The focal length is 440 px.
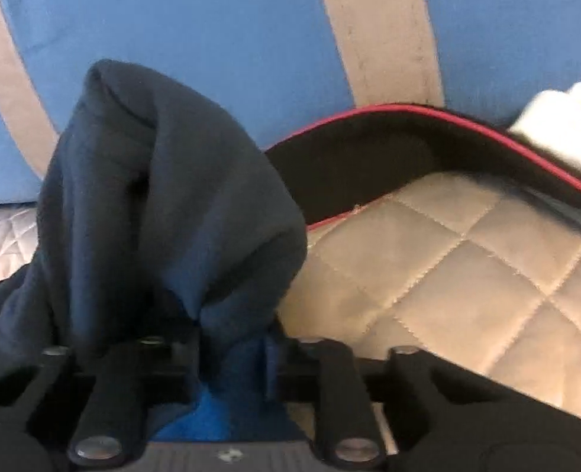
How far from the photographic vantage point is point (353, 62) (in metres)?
0.176

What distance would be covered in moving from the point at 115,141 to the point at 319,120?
0.374 feet

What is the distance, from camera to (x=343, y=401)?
7.3cm

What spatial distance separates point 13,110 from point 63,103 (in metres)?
0.049

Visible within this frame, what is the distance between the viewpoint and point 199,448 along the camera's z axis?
0.188 feet

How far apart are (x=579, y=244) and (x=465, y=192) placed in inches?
2.35

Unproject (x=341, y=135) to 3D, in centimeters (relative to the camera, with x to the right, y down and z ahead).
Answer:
(2.3, -4.3, 18.8)

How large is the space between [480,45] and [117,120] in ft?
0.474

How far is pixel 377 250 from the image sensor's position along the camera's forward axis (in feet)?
0.621

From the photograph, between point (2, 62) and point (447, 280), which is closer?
point (447, 280)

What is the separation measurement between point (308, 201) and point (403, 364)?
0.391 ft

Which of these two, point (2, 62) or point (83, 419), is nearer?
point (83, 419)

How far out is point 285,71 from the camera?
0.185 meters

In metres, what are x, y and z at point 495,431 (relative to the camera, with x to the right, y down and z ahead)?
(0.034, 0.031, 0.060)

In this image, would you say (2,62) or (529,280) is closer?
(529,280)

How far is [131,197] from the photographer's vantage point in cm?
10.4

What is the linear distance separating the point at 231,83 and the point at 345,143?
5.9 centimetres

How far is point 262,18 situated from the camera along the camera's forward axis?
171mm

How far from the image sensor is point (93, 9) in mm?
182

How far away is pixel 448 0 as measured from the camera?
0.149 metres

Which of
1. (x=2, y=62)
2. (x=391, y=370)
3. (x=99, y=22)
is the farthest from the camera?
(x=2, y=62)

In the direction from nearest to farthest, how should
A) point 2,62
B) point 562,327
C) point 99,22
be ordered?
point 562,327, point 99,22, point 2,62

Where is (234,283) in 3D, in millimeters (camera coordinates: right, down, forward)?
(-14, 12, 110)
